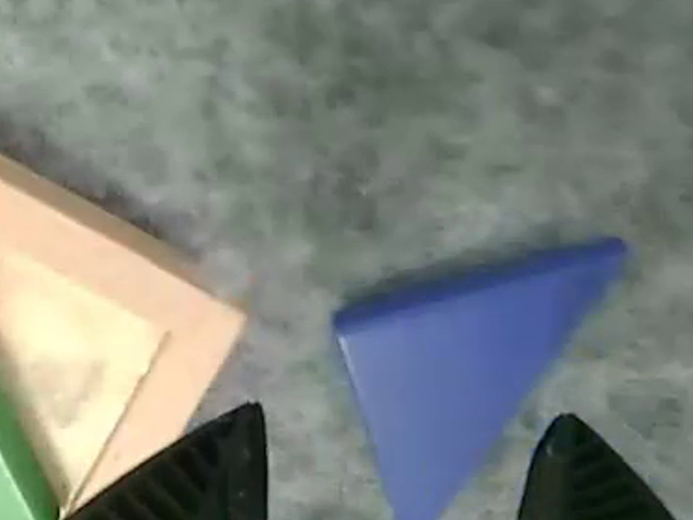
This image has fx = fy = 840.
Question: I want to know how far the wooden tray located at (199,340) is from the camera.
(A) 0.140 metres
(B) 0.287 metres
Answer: A

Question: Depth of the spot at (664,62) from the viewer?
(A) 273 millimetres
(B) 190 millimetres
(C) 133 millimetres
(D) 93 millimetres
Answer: C

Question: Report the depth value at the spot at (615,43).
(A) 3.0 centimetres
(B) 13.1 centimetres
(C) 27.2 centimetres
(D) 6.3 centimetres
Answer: B

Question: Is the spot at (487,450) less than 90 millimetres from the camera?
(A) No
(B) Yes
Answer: A

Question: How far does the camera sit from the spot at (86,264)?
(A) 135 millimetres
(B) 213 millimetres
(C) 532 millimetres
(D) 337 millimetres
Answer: A

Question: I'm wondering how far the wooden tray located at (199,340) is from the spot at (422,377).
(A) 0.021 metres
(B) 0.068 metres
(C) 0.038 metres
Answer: C

